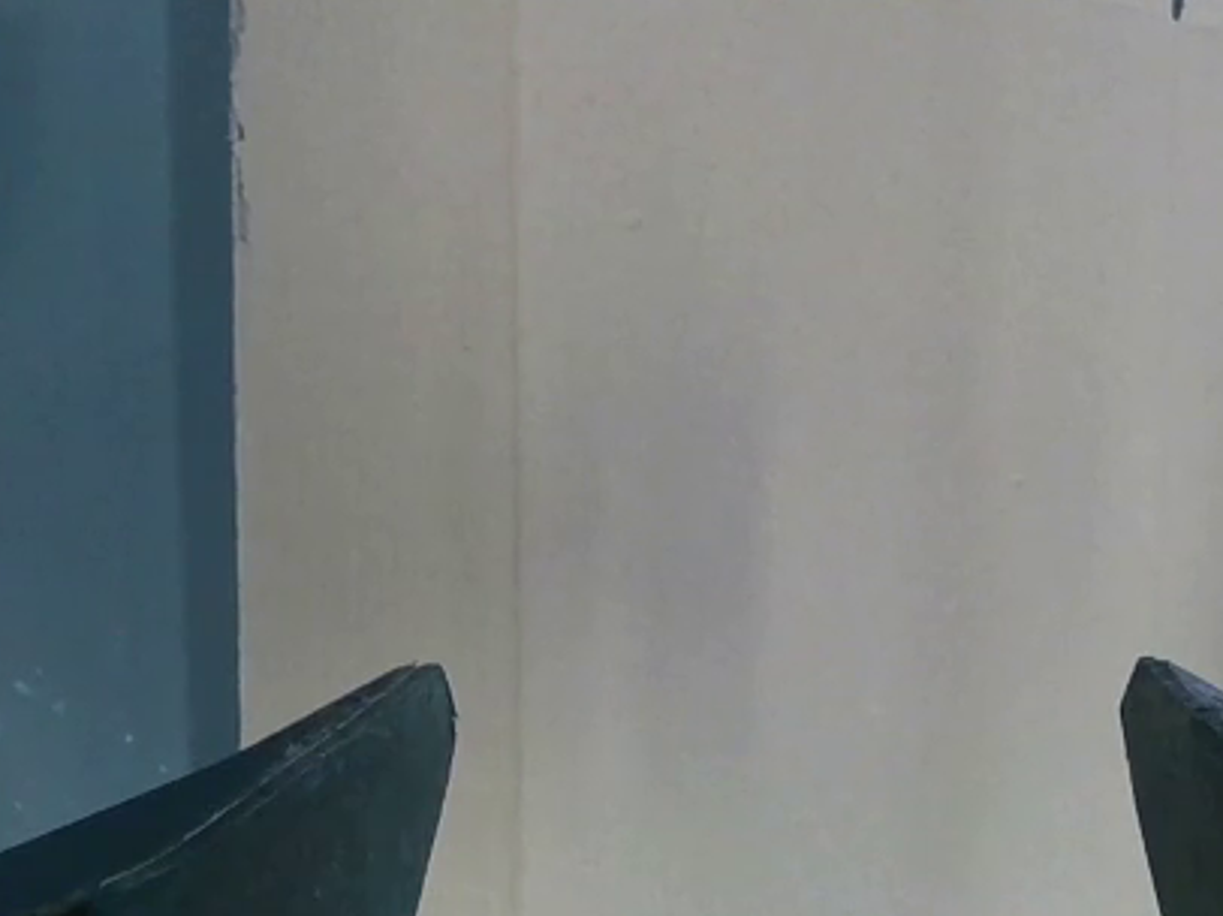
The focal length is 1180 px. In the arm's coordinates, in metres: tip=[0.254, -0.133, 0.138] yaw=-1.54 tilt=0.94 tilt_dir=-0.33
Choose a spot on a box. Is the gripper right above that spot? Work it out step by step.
Box: pixel (808, 329)
Going straight down, the gripper lands at: (548, 621)
Error right in the image ≈ 0.062 m
Error up in the image ≈ 0.068 m
Image right, in the arm's axes = (cos(yaw), sin(yaw)) = (cos(-1.54), sin(-1.54)) = (0.031, -1.000)
Image up, in the arm's axes = (-sin(yaw), cos(yaw)) = (1.000, 0.031)
Move = error right × image right + error up × image up = 0.062 × (0.031, -1.000) + 0.068 × (1.000, 0.031) = (0.070, -0.060) m
Target = tip + move = (0.254, -0.133) + (0.070, -0.060) = (0.324, -0.193) m
Length of the move = √(0.070² + (-0.060)²) = 0.092 m
Lined up (within 0.02 m)? 0.092 ≥ 0.02, so no
